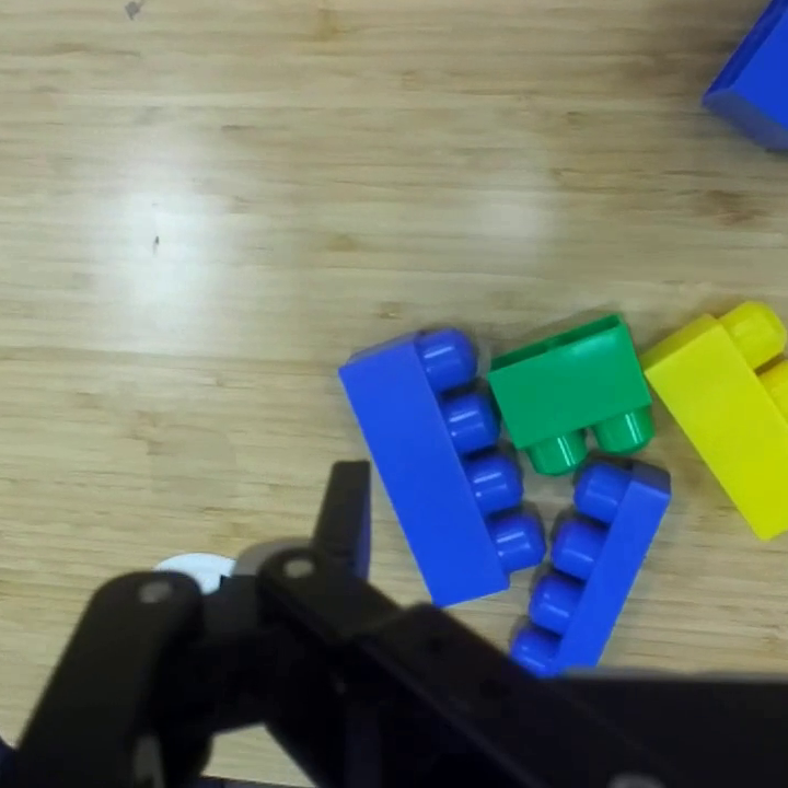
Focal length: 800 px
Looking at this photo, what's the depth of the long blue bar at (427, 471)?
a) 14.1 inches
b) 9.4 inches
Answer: a)
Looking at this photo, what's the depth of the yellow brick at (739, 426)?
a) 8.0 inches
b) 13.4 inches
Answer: b)
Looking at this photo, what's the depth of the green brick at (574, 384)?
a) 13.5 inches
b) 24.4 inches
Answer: a)
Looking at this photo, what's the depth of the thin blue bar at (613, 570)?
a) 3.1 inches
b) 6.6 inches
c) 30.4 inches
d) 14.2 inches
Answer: d)
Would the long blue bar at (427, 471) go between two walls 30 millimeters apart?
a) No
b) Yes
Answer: a)
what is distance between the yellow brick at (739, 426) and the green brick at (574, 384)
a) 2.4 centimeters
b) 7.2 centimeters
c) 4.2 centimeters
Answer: b)
